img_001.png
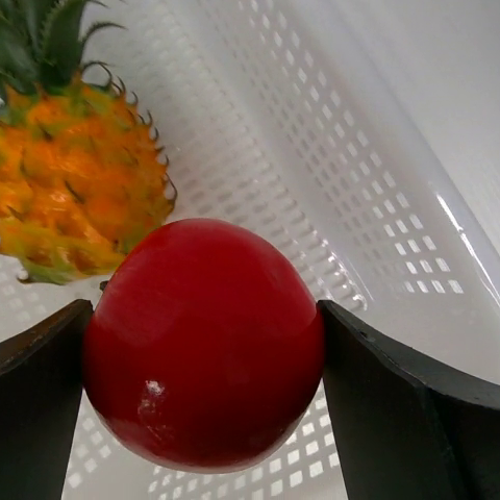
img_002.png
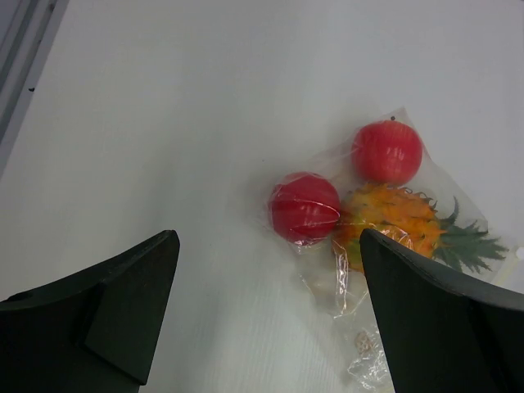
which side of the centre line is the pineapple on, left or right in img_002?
right

